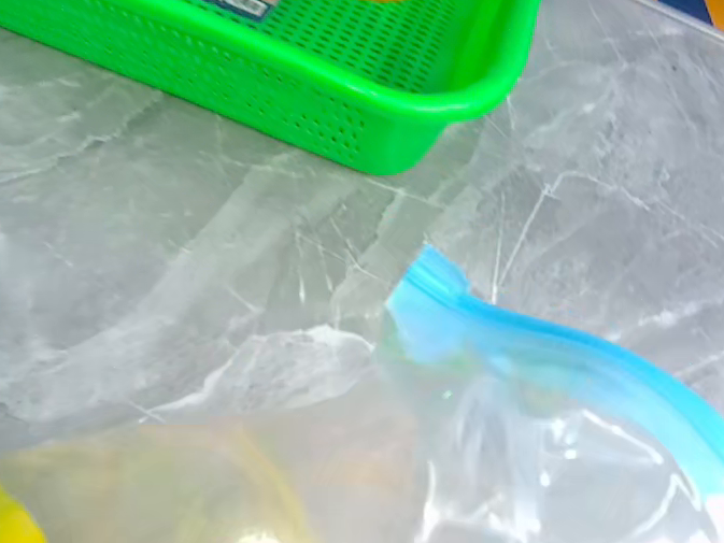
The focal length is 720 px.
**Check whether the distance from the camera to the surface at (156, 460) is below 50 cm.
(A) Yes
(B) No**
A

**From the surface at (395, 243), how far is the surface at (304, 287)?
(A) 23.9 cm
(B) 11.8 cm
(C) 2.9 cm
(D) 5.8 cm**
D

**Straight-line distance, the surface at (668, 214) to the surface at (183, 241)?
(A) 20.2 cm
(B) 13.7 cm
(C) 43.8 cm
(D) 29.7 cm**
D

